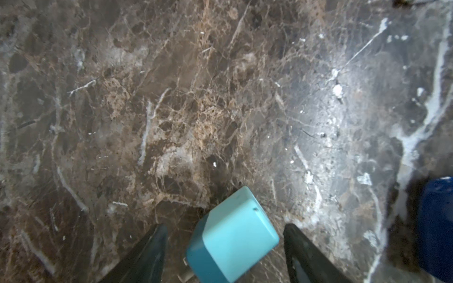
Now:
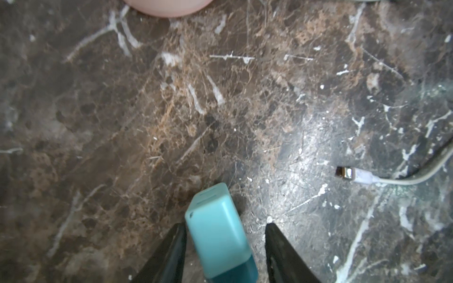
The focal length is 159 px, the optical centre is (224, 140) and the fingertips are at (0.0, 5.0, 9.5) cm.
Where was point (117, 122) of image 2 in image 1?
[165, 31]
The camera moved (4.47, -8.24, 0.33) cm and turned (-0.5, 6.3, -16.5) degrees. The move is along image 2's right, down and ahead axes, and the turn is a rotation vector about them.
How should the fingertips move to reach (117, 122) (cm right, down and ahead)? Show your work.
In image 1: (165, 31)
Lens distortion: small
Without the rotation = (165, 31) rotated by (0.5, -6.3, 16.5) degrees = (180, 9)
Parallax in y = 9 - 122 = -113 px
Pixels from centre = 9 - 140 = -131 px
Depth = (focal length * move down - pixels from centre * move ahead) / parallax = (159 * (-8.24) - (-131) * 0.33) / (-113) = (-1310.16 - (-43.23)) / (-113) = -1266.93 / (-113) = 11.2 cm
Right of the camera = (x - centre x) * depth / focal length = (117 - 224) * 11.2 / 159 = -7.5 cm
Down from the camera = (y - centre y) * depth / focal length = (122 - 140) * 11.2 / 159 = -1.3 cm
Offset = (right, down, depth) - fingertips = (-7.5, -1.3, 11.2) - (0.0, 5.0, 9.5) = (-7.5, -6.3, 1.7) cm
If I closed now, would that point be between the fingertips? no
